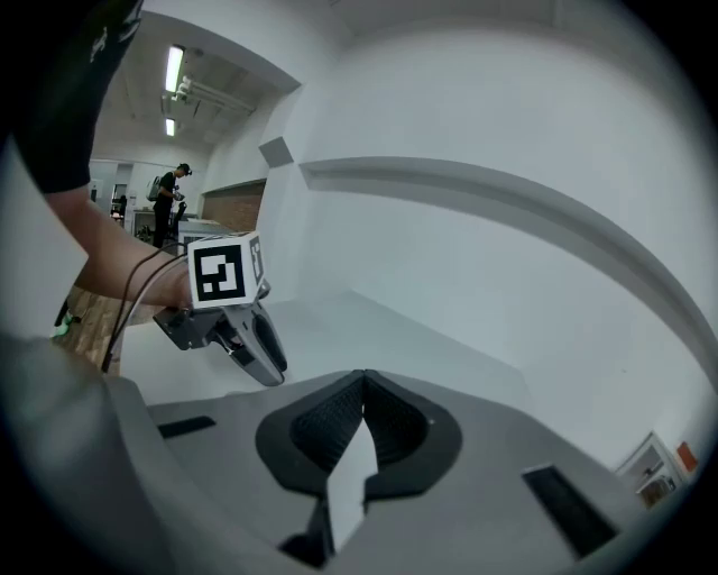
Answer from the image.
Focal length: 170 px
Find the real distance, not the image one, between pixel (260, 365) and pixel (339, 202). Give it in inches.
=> 41.5
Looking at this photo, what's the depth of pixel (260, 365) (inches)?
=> 6.3
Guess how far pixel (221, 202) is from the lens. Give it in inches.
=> 94.0
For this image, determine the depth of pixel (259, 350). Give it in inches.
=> 6.5
